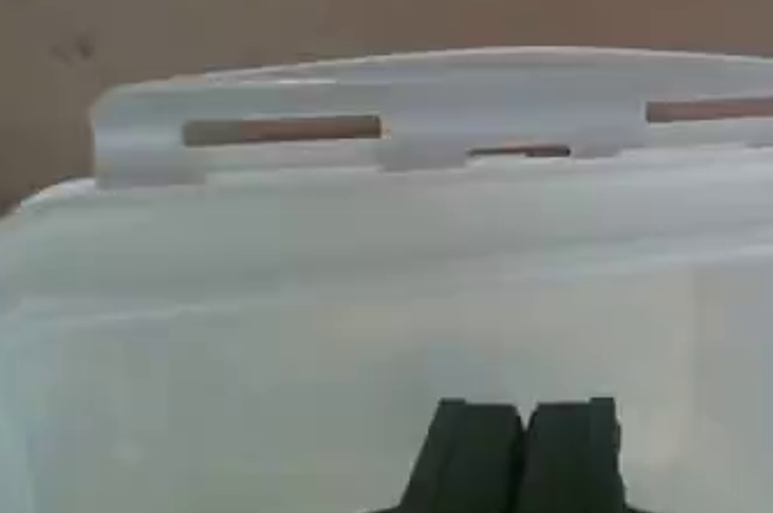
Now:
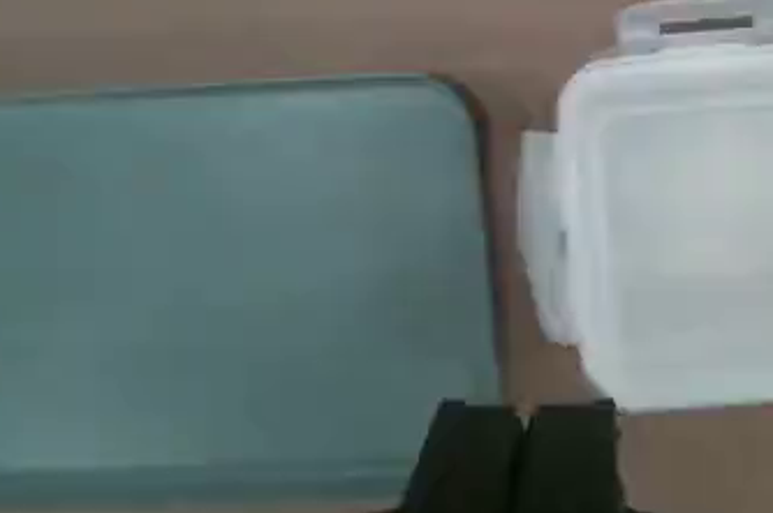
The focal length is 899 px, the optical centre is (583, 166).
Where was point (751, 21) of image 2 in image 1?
[376, 127]
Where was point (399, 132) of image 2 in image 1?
out of view
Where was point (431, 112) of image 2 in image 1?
out of view
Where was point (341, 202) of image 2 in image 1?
out of view
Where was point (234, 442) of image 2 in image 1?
out of view
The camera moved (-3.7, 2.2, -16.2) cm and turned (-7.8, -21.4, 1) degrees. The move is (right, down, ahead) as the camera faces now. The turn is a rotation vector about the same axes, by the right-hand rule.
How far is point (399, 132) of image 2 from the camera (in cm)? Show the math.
Match in image 1: out of view, so can't triangulate
Estimated depth ~ 47.7 cm
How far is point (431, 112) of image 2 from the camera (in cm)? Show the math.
Match in image 1: out of view, so can't triangulate
Estimated depth ~ 47.4 cm
